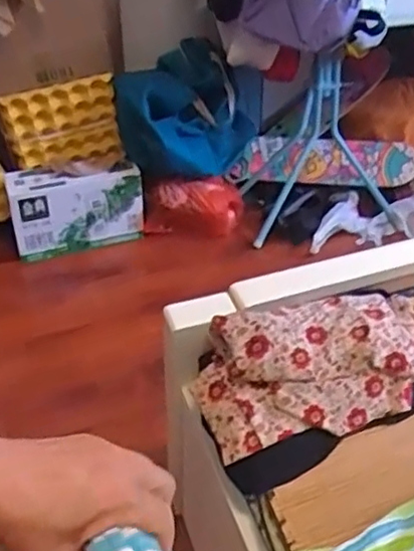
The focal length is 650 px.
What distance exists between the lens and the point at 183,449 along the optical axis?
1.068 m

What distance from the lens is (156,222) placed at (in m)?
1.759

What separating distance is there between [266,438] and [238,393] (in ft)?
0.214

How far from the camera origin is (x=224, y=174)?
1.801 m

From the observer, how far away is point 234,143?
1.832 m

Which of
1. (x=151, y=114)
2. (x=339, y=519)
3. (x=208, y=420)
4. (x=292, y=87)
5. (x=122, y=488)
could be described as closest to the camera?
(x=122, y=488)

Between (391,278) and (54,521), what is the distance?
70.9 cm

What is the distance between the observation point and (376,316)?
2.893ft

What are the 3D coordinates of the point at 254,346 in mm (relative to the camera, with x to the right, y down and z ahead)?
(61, 90, 835)

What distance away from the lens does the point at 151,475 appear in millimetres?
447

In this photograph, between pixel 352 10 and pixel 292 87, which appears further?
pixel 292 87

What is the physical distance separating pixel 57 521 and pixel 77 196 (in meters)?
1.320

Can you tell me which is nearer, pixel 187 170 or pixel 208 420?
pixel 208 420

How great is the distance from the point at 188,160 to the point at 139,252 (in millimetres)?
284

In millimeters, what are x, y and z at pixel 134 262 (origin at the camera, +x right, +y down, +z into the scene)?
(-197, -36, 1793)

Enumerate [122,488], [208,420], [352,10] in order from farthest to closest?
[352,10] > [208,420] > [122,488]

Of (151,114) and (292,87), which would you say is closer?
(151,114)

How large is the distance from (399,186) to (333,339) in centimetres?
114.1

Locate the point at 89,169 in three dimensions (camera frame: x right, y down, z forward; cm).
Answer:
(-30.0, -27.3, 168.5)

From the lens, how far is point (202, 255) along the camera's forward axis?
5.934 feet

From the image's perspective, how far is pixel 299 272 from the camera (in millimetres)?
976

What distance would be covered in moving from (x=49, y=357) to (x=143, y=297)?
256mm

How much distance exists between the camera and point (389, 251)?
992 millimetres
